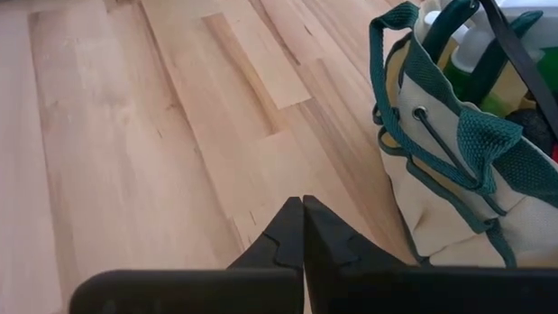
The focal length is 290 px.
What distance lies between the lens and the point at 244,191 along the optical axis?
0.271 m

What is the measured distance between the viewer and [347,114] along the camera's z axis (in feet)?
1.054

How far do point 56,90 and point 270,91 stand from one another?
235 mm

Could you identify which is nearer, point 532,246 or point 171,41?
point 532,246

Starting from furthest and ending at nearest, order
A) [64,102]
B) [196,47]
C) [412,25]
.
[196,47] > [64,102] > [412,25]

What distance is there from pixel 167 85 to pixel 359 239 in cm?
31.0

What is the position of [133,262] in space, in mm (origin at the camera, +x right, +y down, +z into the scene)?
(-119, 86, 236)

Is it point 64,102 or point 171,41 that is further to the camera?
point 171,41

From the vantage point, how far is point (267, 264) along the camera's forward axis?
0.194ft

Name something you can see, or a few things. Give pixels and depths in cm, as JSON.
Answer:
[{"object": "green spray bottle", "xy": [479, 40], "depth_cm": 17.2}]

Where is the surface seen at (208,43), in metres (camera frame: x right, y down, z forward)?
(-0.087, -0.140, 0.361)

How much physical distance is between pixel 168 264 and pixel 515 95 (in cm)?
26.2

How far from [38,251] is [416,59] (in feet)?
1.043

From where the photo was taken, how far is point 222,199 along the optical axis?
266 mm

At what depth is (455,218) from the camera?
0.603ft

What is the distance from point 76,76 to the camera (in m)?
0.325

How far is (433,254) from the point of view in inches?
8.98

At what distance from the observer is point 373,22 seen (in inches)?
8.34
